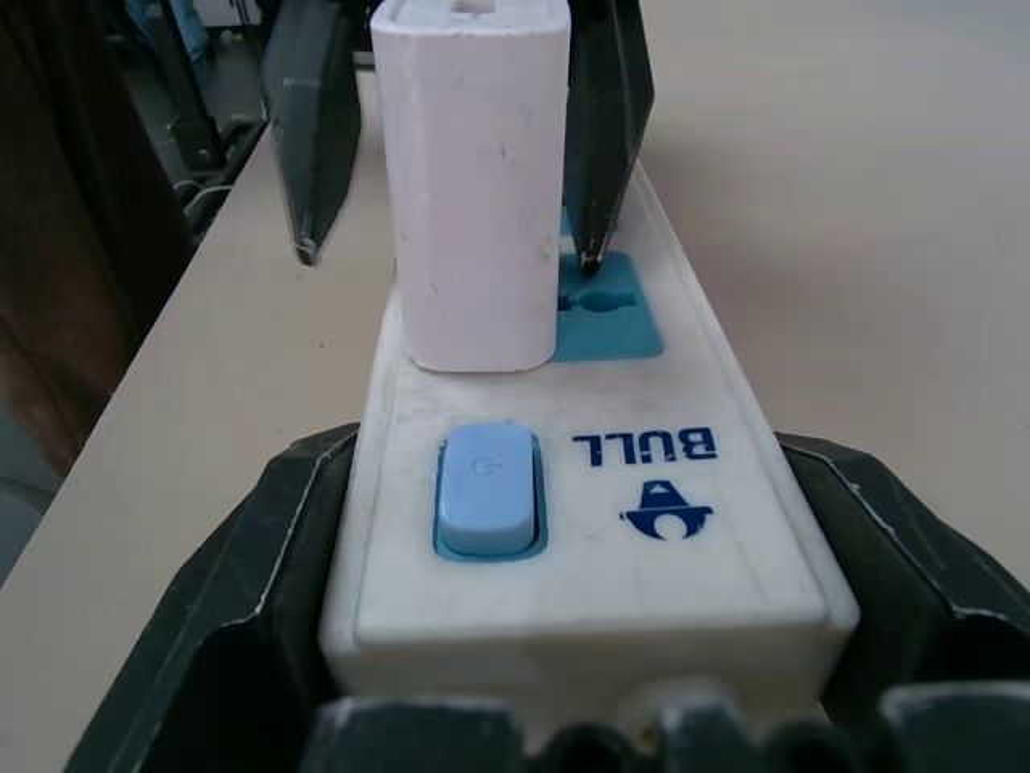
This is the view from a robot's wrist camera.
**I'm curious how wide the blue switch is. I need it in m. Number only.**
0.011

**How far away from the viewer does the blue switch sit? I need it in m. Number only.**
0.072

